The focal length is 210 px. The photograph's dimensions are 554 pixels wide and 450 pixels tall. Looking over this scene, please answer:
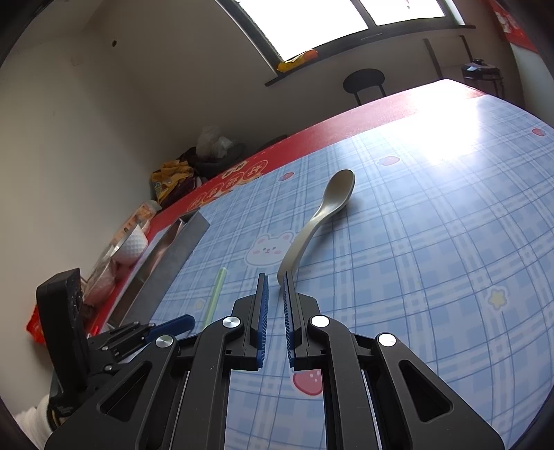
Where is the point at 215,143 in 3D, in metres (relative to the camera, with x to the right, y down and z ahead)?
(-0.329, -0.497, 1.126)

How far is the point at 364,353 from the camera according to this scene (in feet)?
0.206

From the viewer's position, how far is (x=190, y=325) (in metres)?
0.207

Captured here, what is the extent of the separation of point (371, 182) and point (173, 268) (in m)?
0.319

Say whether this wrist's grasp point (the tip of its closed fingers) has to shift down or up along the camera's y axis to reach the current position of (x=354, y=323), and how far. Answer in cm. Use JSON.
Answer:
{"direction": "down", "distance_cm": 2.7}

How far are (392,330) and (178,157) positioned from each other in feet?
5.064

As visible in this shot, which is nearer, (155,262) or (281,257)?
(281,257)

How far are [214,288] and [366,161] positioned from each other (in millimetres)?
258

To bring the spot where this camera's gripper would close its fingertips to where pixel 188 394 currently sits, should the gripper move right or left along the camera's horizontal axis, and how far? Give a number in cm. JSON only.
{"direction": "left", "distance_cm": 2.4}

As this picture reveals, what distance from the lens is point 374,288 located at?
13.8 centimetres

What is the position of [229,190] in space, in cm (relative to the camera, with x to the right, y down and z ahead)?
(-10.5, -9.4, 49.7)

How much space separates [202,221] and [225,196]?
0.375 ft

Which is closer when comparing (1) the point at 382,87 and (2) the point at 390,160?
(2) the point at 390,160

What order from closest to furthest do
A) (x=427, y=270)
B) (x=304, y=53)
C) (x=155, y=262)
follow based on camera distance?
(x=427, y=270) < (x=155, y=262) < (x=304, y=53)

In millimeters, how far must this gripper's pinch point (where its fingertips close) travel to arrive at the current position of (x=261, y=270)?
95

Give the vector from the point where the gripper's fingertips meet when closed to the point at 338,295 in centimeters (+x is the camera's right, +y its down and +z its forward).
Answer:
(4.8, 1.3, 2.3)

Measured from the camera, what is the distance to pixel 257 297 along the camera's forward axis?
97mm

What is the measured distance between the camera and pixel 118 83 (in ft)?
3.051

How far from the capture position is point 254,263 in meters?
0.239

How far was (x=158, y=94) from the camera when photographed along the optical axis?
113.0cm

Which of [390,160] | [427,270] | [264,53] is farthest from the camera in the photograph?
[264,53]

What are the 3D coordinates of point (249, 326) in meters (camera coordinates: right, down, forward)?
(-0.009, 0.038, 0.079)

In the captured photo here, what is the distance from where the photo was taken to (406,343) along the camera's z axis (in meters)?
0.097

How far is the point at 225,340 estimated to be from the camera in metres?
0.069

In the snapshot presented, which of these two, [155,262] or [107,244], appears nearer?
[155,262]

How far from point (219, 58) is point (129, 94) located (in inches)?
27.31

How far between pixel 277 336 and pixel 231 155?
114.4 cm
